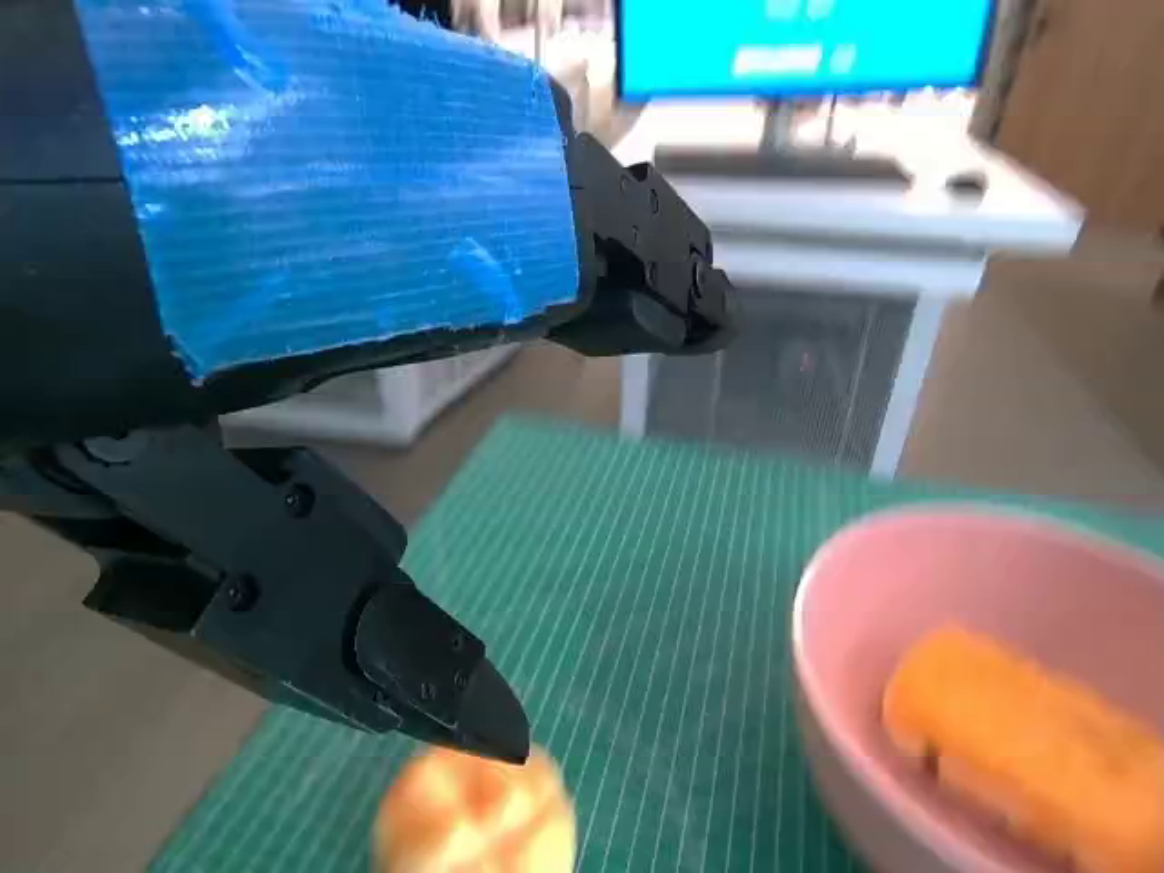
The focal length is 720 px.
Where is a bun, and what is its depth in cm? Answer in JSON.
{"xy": [479, 821], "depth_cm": 25.2}
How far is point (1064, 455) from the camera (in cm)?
176.7
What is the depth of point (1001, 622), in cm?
33.9
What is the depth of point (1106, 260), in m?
3.083
